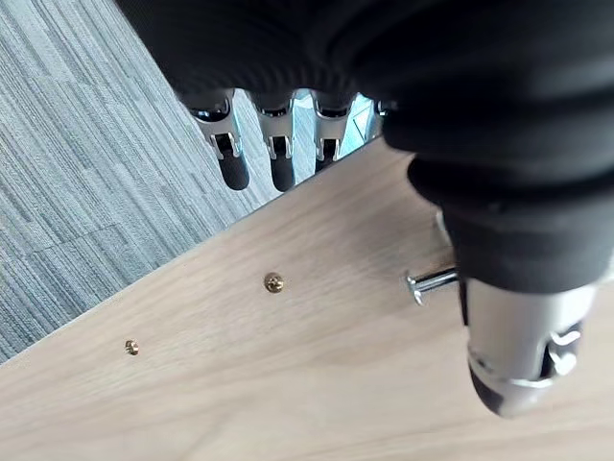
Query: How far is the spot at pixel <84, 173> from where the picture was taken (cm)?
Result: About 87.5 centimeters from the camera.
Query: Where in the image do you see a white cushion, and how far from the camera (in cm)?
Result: I can't tell, because I don't see any white cushion.
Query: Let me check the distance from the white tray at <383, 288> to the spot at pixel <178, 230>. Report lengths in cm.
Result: I don't see the white tray anywhere in the frame.
